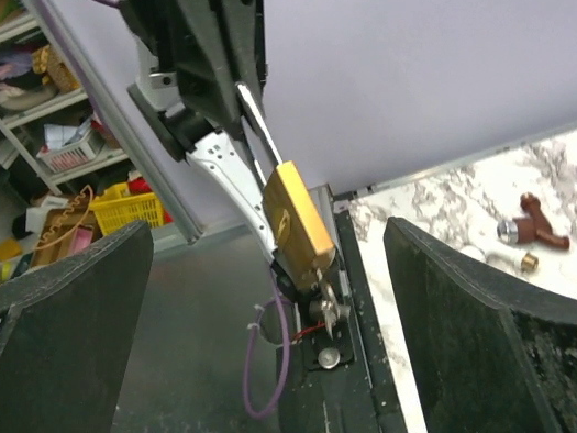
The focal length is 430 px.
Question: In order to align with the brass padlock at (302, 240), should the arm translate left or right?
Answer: right

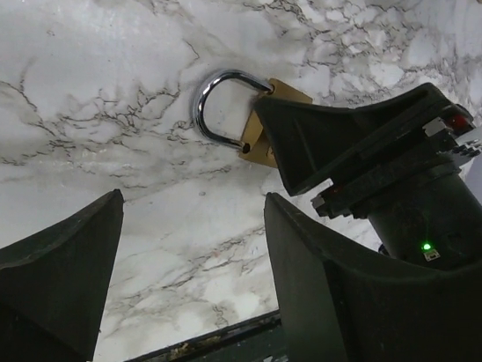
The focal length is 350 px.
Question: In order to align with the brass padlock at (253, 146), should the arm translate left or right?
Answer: right

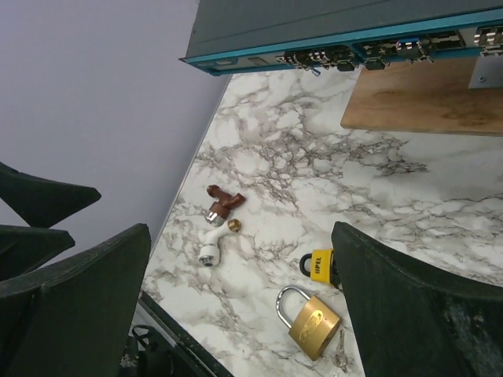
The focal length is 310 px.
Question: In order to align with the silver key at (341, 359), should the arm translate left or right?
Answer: right

